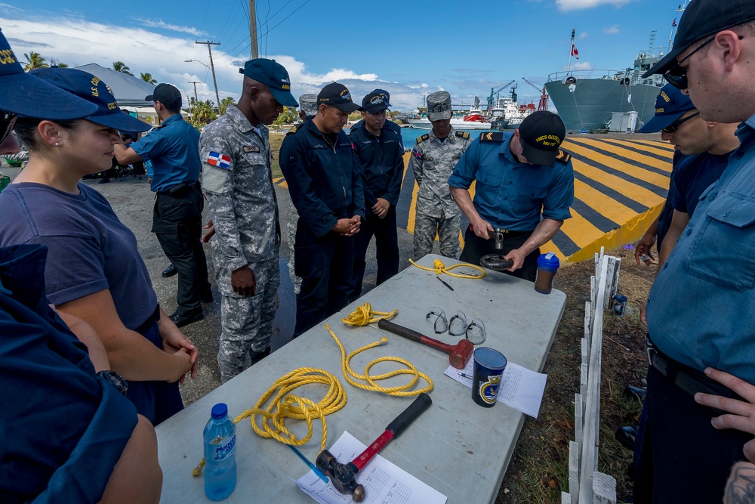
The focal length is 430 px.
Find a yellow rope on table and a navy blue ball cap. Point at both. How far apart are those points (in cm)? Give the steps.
Yellow rope on table: pixel (293, 408), depth ≈ 104.9 cm
Navy blue ball cap: pixel (91, 97), depth ≈ 103.3 cm
Offset across the image ≈ 90.3 cm
Depth offset = 104.9 - 103.3 = 1.6 cm
Straight-line distance = √(offset across the image² + depth offset²) = √(90.3² + 1.6²) = 90.3 cm
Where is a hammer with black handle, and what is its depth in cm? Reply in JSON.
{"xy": [451, 350], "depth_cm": 125.5}
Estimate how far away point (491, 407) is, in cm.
111.8
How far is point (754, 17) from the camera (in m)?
0.89
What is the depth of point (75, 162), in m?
1.00
